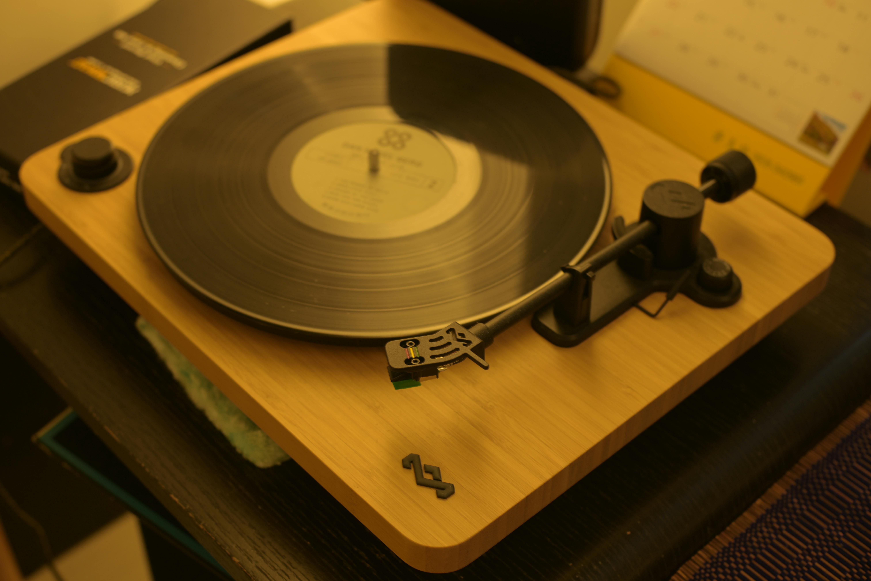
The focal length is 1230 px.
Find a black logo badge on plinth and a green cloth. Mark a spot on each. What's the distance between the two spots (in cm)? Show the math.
Black logo badge on plinth: at (425, 481), depth ≈ 64.1 cm
Green cloth: at (216, 404), depth ≈ 76.7 cm
Offset in the image plane ≈ 13.4 cm
Depth offset = 76.7 - 64.1 = 12.6 cm
Distance = √(offset in the image plane² + depth offset²) = √(13.4² + 12.6²) = 18.4 cm
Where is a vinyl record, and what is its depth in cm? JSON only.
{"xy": [370, 191], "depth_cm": 79.7}
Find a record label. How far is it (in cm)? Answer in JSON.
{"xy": [368, 184], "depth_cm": 80.3}
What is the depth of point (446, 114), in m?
0.834
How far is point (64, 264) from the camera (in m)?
0.856
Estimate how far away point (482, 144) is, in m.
0.811
